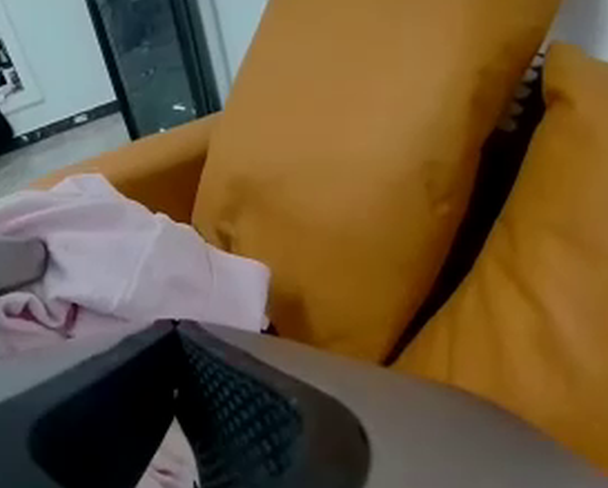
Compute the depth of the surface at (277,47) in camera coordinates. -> 37.4 cm
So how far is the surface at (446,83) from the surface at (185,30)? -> 110.4 cm
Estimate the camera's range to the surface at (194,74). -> 111.5 cm
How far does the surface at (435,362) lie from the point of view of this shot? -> 28.8 cm
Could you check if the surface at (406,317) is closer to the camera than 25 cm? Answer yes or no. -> No
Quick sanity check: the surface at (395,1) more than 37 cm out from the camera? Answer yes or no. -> No
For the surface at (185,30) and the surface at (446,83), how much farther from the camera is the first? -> 74.3 cm
